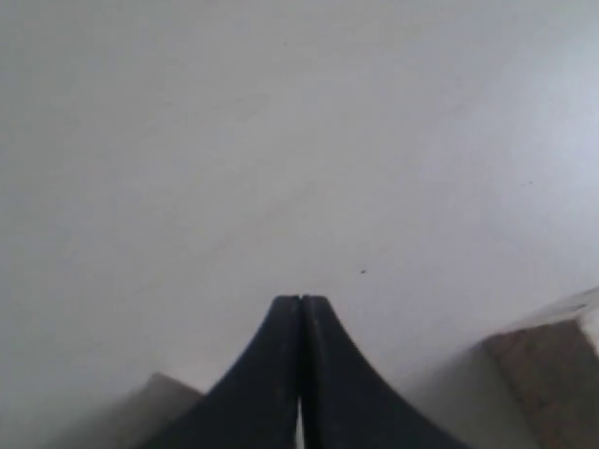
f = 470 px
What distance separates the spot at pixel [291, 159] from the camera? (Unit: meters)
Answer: Depth: 0.191 m.
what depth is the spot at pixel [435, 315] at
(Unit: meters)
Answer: It's about 0.179 m away.
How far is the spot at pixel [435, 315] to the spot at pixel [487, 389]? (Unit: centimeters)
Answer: ~3.0 cm
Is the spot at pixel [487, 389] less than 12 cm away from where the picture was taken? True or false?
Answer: False
